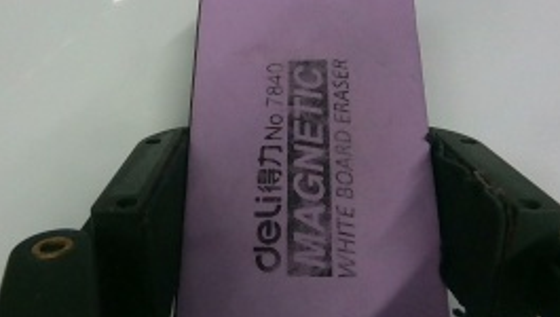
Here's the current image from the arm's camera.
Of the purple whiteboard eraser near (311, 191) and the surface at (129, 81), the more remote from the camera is the surface at (129, 81).
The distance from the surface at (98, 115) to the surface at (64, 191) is 2.4 centimeters.
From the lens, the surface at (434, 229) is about 8.2 centimeters away.
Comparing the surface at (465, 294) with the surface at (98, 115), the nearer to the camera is the surface at (465, 294).
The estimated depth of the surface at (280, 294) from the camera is 7.9 centimeters.
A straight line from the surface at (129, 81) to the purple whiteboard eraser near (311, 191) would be 7.8 centimeters long.
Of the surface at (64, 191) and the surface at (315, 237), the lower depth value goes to the surface at (315, 237).
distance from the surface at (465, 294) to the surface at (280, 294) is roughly 3.0 centimeters
